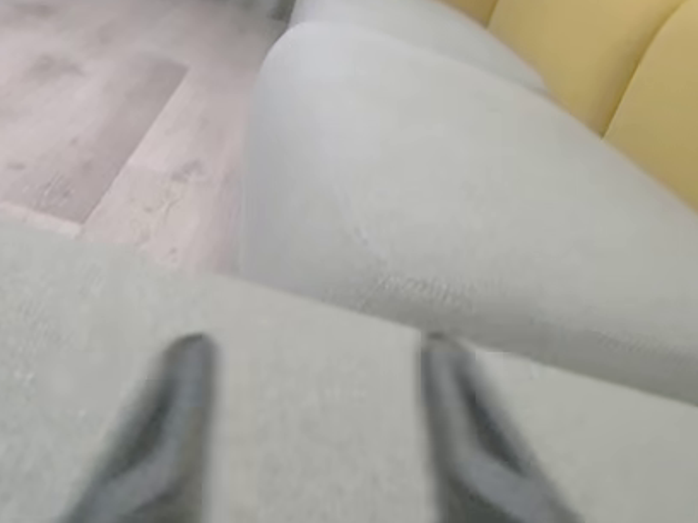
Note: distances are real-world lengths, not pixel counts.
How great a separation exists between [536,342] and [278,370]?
0.328m

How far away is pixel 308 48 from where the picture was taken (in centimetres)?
131.1

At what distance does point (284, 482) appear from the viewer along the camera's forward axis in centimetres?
27.5

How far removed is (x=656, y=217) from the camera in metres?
0.915

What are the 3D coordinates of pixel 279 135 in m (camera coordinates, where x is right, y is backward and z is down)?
(-0.087, -1.040, -0.156)

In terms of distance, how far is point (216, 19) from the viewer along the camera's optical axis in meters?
3.063

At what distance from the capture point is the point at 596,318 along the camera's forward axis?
65.4 centimetres

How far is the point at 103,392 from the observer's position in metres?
0.288

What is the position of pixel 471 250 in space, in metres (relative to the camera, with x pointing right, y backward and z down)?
(0.095, -0.662, -0.009)

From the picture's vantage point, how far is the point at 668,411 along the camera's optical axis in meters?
0.463

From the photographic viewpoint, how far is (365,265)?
2.102 ft

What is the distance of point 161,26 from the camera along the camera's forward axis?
8.710 feet

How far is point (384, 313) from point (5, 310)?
1.127ft

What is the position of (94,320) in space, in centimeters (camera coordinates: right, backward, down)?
(-10.3, -33.2, 2.4)
